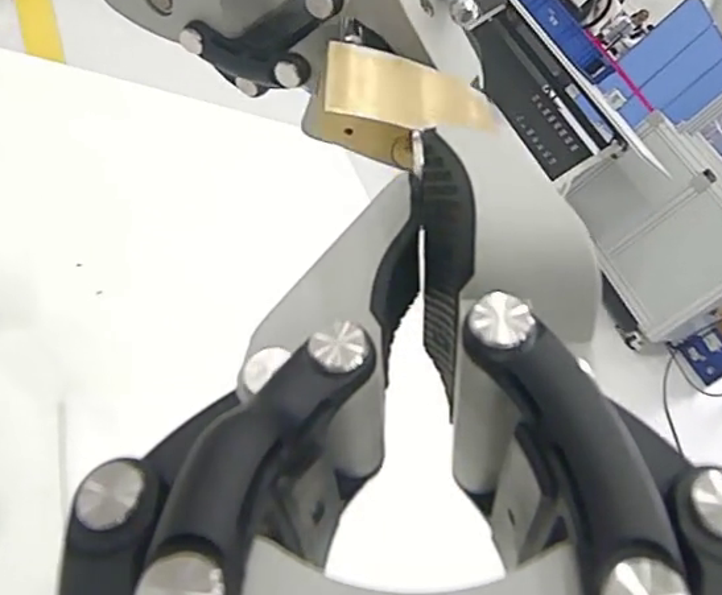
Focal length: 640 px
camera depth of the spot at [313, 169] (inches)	26.9
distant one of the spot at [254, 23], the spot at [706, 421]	spot at [706, 421]
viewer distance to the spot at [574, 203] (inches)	135.8
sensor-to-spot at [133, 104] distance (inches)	21.5
